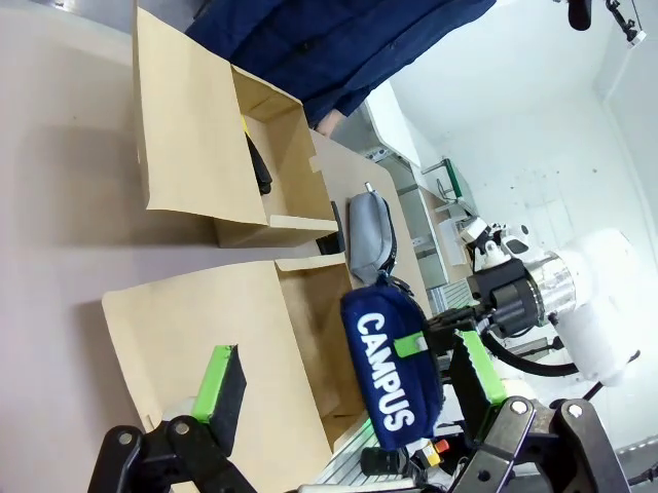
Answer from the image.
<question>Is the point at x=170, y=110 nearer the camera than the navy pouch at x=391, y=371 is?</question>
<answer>yes</answer>
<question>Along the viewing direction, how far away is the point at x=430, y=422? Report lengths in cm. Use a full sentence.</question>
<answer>The point at x=430, y=422 appears at a camera distance of 41.5 centimetres.</answer>
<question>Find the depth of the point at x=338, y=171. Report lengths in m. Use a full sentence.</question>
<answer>Along the camera's viewing axis, the point at x=338, y=171 is 0.873 metres out.</answer>
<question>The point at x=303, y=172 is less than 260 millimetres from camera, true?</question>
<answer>no</answer>
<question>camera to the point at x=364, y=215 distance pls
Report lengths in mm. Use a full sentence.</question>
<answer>The z-distance from the camera to the point at x=364, y=215 is 805 millimetres.</answer>
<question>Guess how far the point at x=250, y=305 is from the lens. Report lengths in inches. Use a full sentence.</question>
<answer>In camera coordinates, the point at x=250, y=305 has a depth of 14.6 inches.</answer>
